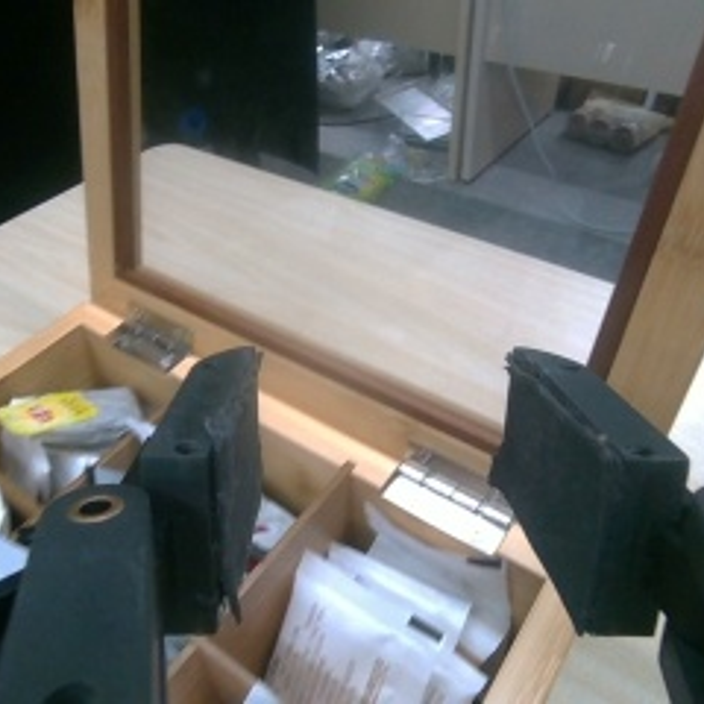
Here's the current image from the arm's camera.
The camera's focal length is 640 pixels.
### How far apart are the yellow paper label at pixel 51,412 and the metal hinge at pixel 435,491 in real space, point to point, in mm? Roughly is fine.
146

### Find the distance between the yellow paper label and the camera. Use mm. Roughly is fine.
241

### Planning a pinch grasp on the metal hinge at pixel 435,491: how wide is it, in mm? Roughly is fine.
20

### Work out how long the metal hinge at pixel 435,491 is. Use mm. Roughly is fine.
38

